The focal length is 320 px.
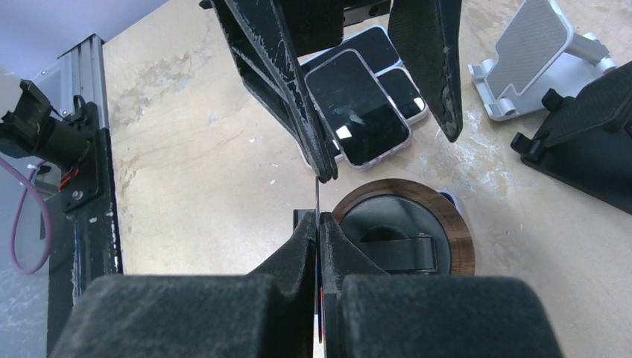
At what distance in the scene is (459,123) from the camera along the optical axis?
144 millimetres

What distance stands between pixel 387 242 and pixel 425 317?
0.484 feet

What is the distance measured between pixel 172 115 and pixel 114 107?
0.144 metres

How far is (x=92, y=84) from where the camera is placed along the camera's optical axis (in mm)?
592

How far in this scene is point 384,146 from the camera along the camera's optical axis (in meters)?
0.335

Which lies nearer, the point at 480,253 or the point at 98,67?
the point at 480,253

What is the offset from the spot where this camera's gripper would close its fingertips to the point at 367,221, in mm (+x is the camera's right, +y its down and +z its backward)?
(29, 8, -47)

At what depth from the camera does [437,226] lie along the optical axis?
0.179m

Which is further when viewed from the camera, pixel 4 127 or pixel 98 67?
pixel 98 67

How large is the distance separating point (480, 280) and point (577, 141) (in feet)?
1.111

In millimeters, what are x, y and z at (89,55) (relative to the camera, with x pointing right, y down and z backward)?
(-462, -255, -634)

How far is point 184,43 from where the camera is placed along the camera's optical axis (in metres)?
0.552

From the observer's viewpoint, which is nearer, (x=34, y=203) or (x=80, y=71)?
(x=34, y=203)

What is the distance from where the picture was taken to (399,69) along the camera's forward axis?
1.226ft

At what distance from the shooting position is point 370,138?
34.4 cm

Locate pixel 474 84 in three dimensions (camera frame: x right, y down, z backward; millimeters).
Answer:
(167, -109, -352)

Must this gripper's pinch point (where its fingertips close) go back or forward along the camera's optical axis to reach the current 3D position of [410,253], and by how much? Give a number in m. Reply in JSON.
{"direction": "forward", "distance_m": 0.019}

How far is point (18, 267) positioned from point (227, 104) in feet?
1.257

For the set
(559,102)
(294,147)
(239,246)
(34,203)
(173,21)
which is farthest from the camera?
(173,21)

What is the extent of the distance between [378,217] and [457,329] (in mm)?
164

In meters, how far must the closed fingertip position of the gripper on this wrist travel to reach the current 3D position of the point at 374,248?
0.046

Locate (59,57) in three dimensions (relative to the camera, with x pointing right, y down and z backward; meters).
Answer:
(-0.545, -0.264, -0.664)

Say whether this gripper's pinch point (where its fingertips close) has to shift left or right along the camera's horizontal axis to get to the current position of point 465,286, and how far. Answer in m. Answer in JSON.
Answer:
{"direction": "right", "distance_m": 0.017}

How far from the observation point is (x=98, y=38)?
653 millimetres

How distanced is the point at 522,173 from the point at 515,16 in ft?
0.465

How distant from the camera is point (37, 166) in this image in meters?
0.540

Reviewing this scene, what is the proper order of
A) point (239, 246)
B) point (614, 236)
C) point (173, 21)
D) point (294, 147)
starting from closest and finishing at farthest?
point (614, 236) < point (239, 246) < point (294, 147) < point (173, 21)
